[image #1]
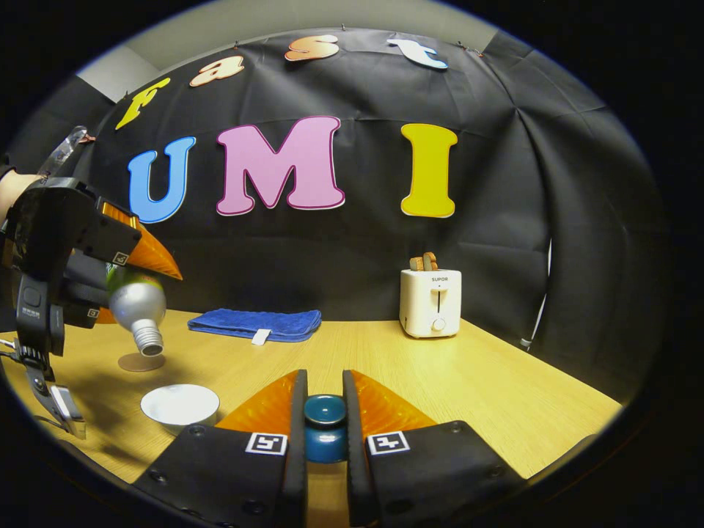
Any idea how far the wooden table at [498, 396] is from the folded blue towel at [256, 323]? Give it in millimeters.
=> 608mm.
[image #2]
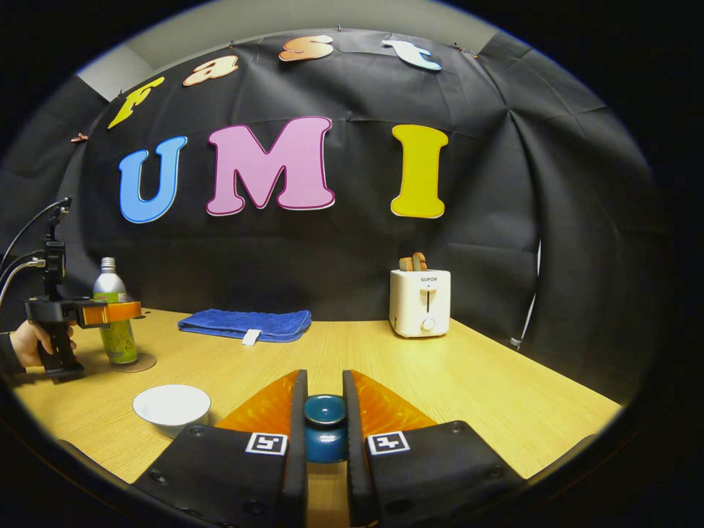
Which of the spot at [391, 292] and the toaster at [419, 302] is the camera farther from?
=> The spot at [391, 292].
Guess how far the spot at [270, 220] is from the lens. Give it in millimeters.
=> 656mm.
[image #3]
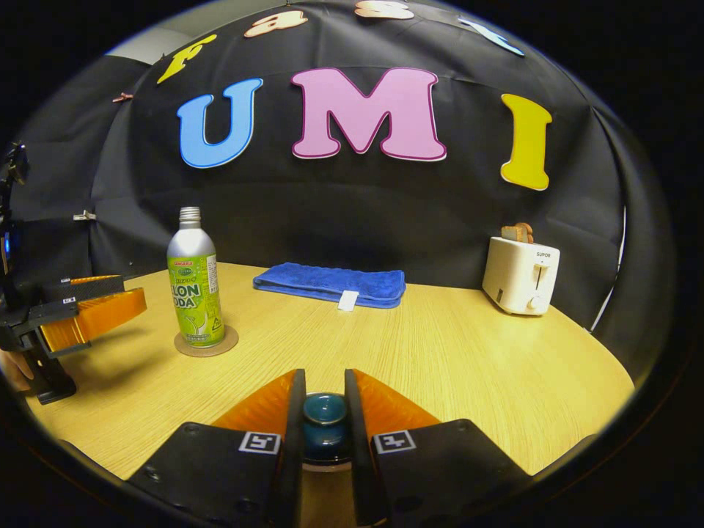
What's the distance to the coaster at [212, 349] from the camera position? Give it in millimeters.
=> 260mm.
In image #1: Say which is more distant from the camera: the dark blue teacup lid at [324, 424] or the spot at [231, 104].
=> The spot at [231, 104].
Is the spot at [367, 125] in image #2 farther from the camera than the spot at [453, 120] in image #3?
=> Yes.
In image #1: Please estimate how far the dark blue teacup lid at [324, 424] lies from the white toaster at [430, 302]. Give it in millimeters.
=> 472mm.
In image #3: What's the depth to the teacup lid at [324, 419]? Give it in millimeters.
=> 91mm.
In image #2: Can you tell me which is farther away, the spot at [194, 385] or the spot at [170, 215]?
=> The spot at [170, 215].
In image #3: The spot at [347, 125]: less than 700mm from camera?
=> Yes.
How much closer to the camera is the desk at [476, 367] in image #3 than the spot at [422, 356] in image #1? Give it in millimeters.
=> 162mm.
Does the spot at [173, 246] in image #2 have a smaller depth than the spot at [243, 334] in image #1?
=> No.
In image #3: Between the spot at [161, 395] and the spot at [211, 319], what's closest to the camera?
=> The spot at [161, 395].
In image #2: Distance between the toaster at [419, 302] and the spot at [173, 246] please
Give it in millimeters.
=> 795mm.
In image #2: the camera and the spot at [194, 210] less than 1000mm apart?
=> Yes.
